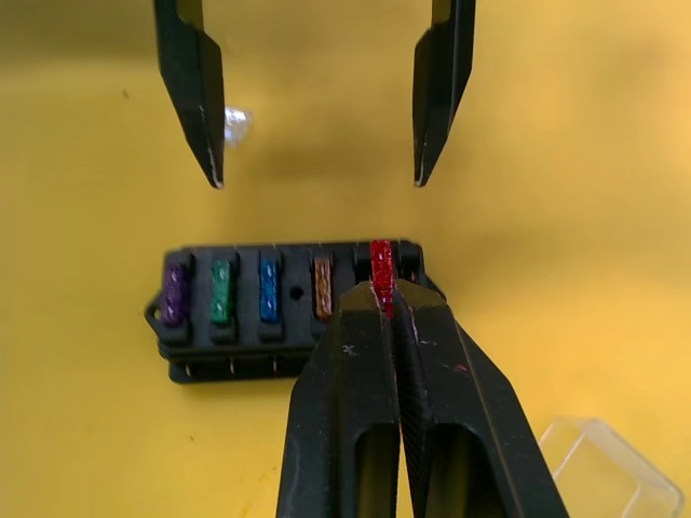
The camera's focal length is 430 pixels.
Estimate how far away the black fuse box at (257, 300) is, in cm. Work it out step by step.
Actual span ≈ 4.7 cm
Opposite edges: (255, 246), (262, 378)
Apparent span = √((262 − 255)² + (378 − 246)²) = 132 px
Depth = focal length × actual span ÷ apparent span = 430 × 4.7 ÷ 132 = 15.3 cm
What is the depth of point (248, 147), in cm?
19.3
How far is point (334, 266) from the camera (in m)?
0.151
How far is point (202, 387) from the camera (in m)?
0.157
